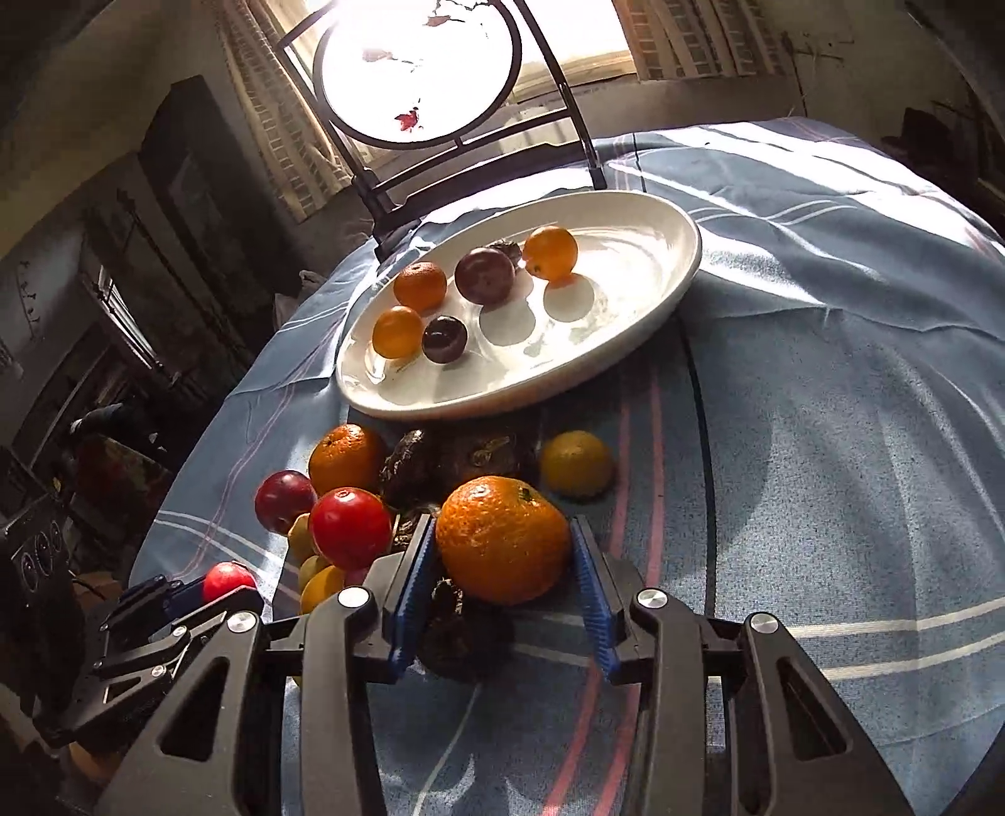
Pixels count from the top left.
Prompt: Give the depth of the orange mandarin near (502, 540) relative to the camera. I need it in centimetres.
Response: 10.6 centimetres.

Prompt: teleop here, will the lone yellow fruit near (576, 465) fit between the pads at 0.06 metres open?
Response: Yes.

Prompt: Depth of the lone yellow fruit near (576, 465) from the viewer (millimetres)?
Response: 134 millimetres.

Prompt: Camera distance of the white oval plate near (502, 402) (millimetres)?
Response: 156 millimetres.

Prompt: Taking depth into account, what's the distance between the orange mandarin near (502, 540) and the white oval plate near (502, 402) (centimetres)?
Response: 6.5 centimetres.

